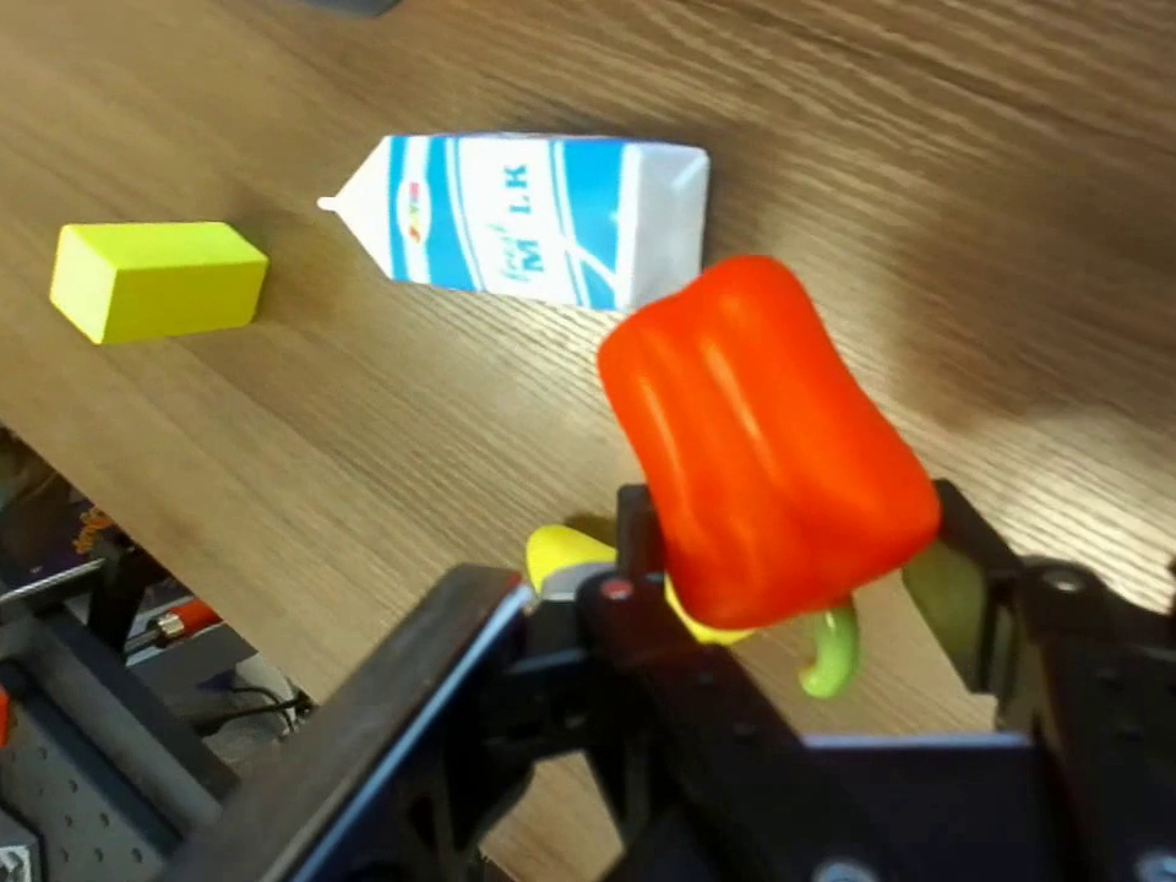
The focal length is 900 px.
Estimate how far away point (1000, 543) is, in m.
0.139
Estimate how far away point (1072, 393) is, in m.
0.204
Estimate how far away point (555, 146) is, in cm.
21.0
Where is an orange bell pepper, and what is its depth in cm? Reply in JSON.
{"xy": [750, 417], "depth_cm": 14.5}
